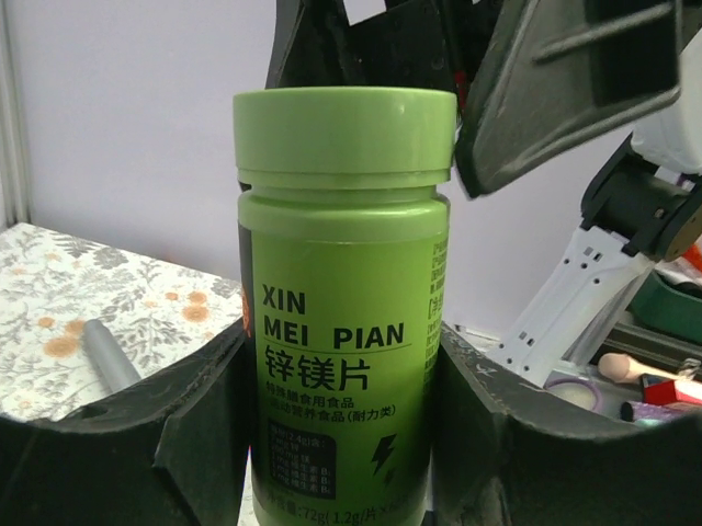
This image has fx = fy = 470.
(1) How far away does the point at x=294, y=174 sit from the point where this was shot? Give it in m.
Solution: 0.088 metres.
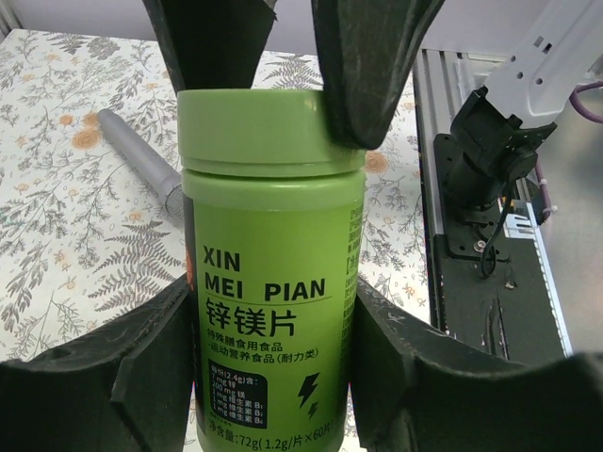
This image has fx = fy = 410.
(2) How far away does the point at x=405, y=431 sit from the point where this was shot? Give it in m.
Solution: 0.076 metres.
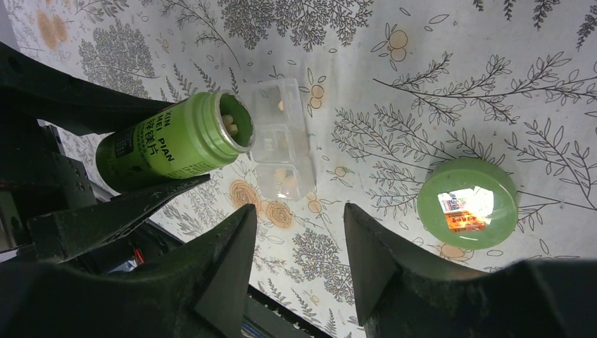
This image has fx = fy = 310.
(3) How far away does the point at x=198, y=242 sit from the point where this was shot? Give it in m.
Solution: 0.097 metres.
